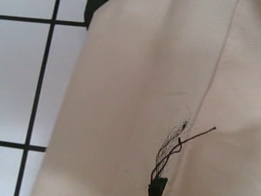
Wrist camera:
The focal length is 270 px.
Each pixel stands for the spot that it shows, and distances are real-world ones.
<question>What's the spatial distance between the point at column 5, row 70 and the point at column 105, row 136?</question>
<answer>It's about 9.7 cm.</answer>
<question>is the point at column 105, row 136 more distant from the lens than the point at column 5, row 70</question>
<answer>no</answer>
<question>Which is closer: the point at column 32, row 18, the point at column 190, row 127?</question>
<answer>The point at column 190, row 127, by the look of it.</answer>
<question>What's the depth of the point at column 76, row 181 in this frame?</question>
<answer>Maybe 18.6 cm.</answer>
<question>Which of the point at column 211, row 165 and the point at column 88, row 22 is at the front, depth-wise?</question>
<answer>Closer: the point at column 211, row 165</answer>
<question>What's the straight distance from the point at column 32, row 18 over to the point at column 190, row 127?</question>
<answer>I get 15.3 cm.</answer>
